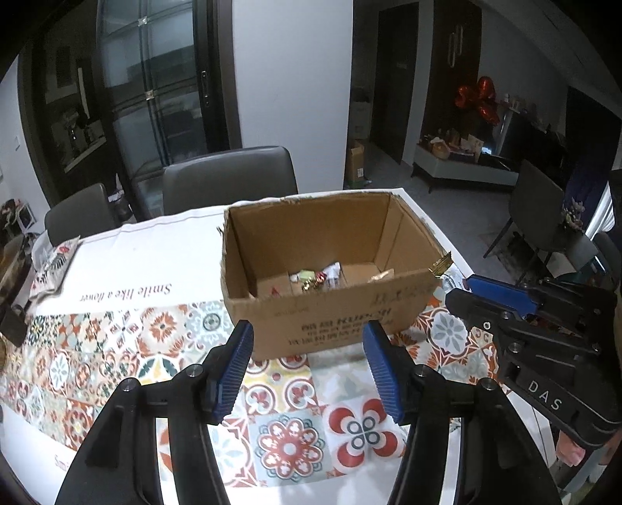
[INFO] depth to the open brown cardboard box @ column 331, row 272: 0.377 m
[INFO] depth to the patterned tile-print tablecloth @ column 163, row 350: 0.305 m
[INFO] depth to the spot at pixel column 303, row 170: 1.349 m
[INFO] depth to the spot at pixel column 474, row 107: 1.611 m
[INFO] depth to the spot at pixel column 201, row 129: 1.114 m
[INFO] depth to the spot at pixel column 145, row 375: 0.272 m
[INFO] the open brown cardboard box @ column 331, row 272 / the spot at pixel column 162, row 434 distance: 0.356 m
